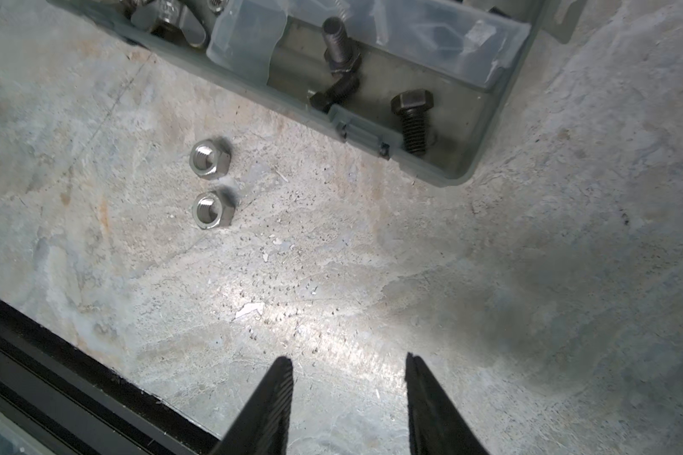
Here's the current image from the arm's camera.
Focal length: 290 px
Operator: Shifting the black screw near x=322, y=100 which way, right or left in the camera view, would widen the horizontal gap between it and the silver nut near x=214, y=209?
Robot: right
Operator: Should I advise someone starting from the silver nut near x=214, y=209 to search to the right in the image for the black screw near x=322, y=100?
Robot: yes
